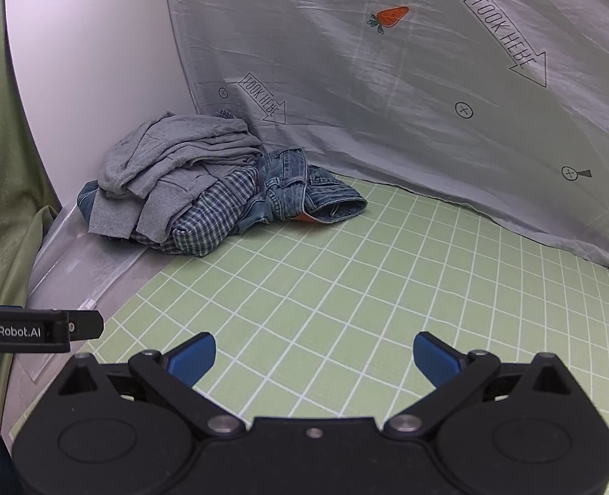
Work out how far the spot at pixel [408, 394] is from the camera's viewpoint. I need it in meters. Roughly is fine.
0.25 meters.

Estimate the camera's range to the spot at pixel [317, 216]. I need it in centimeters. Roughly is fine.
44 centimeters.

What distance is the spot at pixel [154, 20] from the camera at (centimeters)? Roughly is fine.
49 centimeters.

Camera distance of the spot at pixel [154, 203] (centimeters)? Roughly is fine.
38 centimeters.

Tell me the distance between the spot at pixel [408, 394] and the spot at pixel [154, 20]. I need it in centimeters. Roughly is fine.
81 centimeters.

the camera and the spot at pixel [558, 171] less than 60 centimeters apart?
Yes.

